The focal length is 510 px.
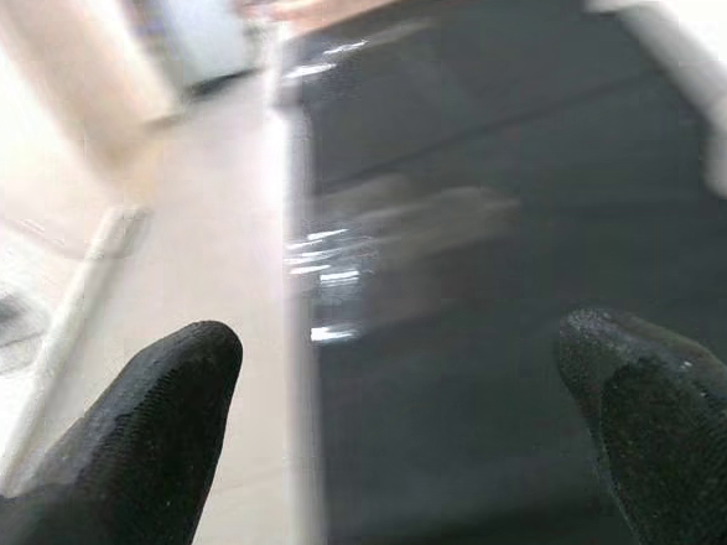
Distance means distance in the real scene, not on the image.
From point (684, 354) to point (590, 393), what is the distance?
19 mm

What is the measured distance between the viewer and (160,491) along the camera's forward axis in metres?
0.067

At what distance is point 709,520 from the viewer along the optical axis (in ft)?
0.203

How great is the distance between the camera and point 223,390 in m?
0.092

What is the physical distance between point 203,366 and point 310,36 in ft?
3.195

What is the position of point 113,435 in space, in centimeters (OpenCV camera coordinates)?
(-3.1, 2.0, 6.4)

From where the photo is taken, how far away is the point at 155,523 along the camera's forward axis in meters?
0.066

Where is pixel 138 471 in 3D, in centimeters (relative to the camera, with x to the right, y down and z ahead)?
(-2.8, 2.5, 6.4)

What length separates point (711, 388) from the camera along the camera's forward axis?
6.5cm

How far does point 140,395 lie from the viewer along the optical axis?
7.0 centimetres

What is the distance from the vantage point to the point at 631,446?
0.250 feet

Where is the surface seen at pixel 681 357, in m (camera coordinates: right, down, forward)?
(0.044, 0.012, 0.070)

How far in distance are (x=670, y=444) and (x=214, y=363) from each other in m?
0.070

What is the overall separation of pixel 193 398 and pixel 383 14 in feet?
3.149

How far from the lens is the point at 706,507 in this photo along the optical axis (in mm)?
62

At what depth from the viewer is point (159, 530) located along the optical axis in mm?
67
